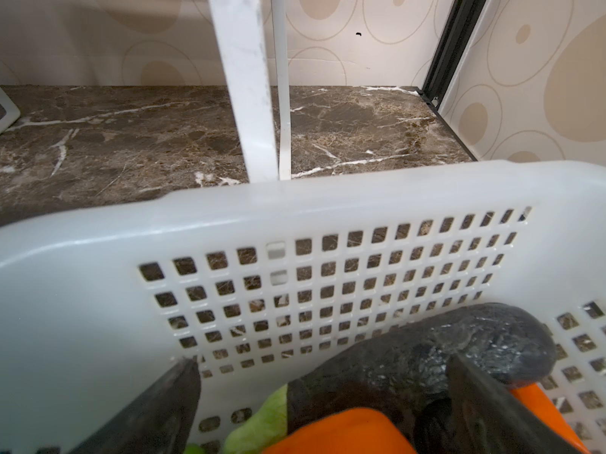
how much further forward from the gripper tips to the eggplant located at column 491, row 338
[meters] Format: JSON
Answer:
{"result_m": 0.022}
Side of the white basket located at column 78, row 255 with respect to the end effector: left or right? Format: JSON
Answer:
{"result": "left"}
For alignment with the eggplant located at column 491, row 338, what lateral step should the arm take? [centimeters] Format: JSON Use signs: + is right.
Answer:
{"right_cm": 8.1}
